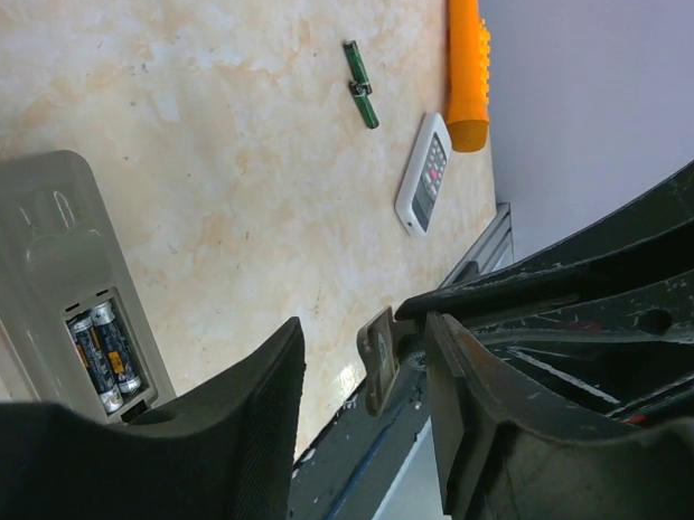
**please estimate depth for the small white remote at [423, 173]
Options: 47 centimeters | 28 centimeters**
47 centimeters

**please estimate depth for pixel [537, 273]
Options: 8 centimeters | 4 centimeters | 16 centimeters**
16 centimeters

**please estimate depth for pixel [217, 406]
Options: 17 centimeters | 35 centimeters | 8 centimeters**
8 centimeters

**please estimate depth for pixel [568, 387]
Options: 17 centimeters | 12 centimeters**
17 centimeters

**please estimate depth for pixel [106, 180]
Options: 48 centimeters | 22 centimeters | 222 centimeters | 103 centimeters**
22 centimeters

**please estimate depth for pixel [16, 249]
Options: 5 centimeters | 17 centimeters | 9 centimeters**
17 centimeters

